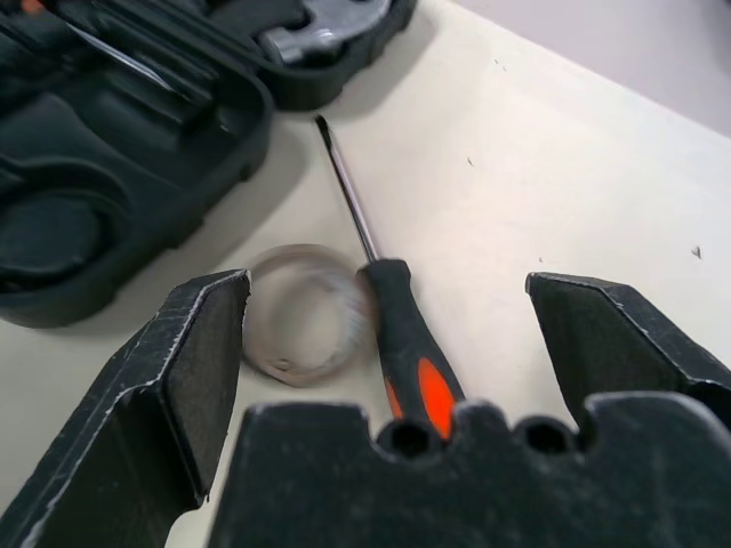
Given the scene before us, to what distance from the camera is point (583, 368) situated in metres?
0.082

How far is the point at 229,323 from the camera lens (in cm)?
8.6

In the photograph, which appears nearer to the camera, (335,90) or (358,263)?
(358,263)

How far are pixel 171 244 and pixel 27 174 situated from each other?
0.059m

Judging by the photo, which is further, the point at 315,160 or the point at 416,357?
the point at 315,160

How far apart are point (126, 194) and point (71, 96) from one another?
7.0 cm

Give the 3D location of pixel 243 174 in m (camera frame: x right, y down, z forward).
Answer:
(-0.049, -0.041, 0.189)

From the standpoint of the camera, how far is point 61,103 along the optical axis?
0.183 m

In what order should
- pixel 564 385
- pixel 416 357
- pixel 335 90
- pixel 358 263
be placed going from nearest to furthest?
pixel 564 385, pixel 416 357, pixel 358 263, pixel 335 90

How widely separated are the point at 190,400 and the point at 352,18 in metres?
0.231

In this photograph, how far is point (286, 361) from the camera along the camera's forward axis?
6.42 inches

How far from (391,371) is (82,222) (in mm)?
123

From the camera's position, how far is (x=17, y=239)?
155 millimetres

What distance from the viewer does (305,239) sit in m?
0.191

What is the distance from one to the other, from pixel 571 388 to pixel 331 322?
9.9 cm

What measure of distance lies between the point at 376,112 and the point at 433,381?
146 mm

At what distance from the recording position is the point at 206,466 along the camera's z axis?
68 mm

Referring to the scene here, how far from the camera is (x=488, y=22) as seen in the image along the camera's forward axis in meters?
0.273

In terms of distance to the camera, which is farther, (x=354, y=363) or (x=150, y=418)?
(x=354, y=363)

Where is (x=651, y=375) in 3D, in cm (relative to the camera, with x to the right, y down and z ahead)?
(4.1, 1.5, 6.4)

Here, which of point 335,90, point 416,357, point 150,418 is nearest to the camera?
point 150,418

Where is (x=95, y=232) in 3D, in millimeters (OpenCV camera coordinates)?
(-95, -14, 161)

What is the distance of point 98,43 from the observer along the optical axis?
210 millimetres
